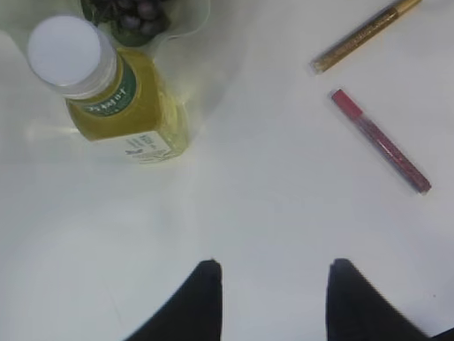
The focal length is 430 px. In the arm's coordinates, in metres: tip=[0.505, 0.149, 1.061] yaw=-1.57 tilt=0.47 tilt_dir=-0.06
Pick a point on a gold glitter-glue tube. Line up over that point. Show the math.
Gold glitter-glue tube: pixel (402, 6)
Going straight down, the gripper lands at: (260, 239)
Gap right in the picture ≈ 0.139 m
Gap up in the picture ≈ 0.230 m
Picture right, in the arm's axes = (cos(yaw), sin(yaw)) = (cos(-1.57), sin(-1.57)) = (0.001, -1.000)
Picture up, in the arm's axes = (-sin(yaw), cos(yaw)) = (1.000, 0.001)
Move = gap right × picture right + gap up × picture up = 0.139 × (0.001, -1.000) + 0.230 × (1.000, 0.001) = (0.230, -0.139) m
New position = tip + move = (0.505, 0.149) + (0.230, -0.139) = (0.735, 0.010) m
Length of the move = √(0.230² + (-0.139)²) = 0.269 m
Already lined up (within 0.02 m)? 0.269 ≥ 0.02, so no
